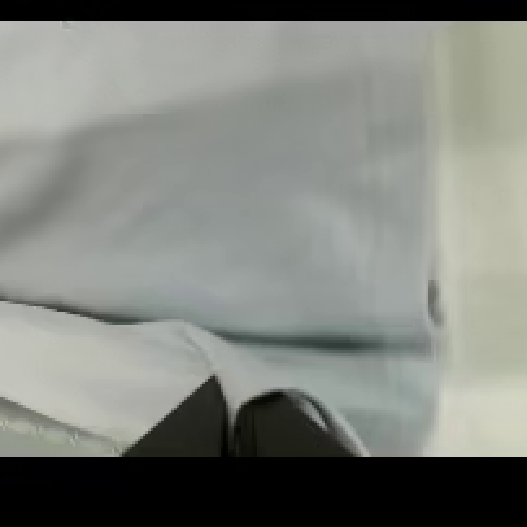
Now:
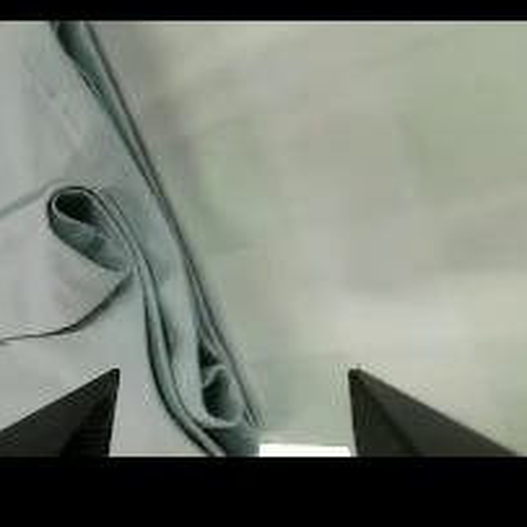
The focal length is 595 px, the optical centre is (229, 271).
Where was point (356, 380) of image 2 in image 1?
on the gripper
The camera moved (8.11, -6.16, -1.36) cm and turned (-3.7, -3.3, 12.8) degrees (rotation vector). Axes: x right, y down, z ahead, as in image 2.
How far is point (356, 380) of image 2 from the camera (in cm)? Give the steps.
Match in image 1: it moves with the camera, so can't triangulate
Depth: about 18.8 cm
